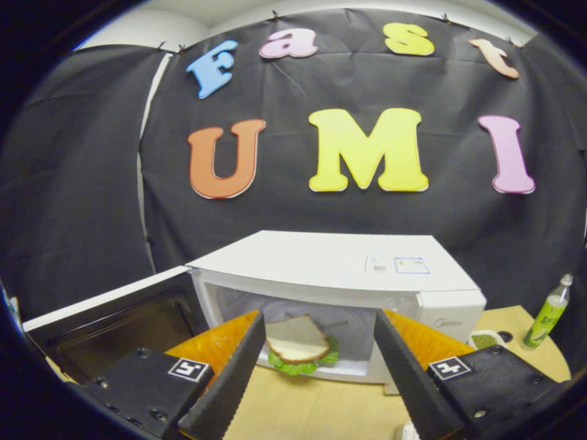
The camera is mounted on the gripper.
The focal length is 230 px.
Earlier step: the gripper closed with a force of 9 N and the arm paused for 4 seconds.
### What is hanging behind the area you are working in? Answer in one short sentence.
A black cloth backdrop with colourful letters on it hangs behind the work area.

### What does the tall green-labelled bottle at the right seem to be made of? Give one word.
Plastic

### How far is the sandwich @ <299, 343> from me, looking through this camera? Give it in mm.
347 mm

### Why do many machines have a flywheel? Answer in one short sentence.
A flywheel stores rotational energy and helps keep a machine's speed steady.

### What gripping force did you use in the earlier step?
A force of 9 N

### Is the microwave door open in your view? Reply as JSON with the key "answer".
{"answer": "yes"}

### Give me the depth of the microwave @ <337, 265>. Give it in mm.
314 mm

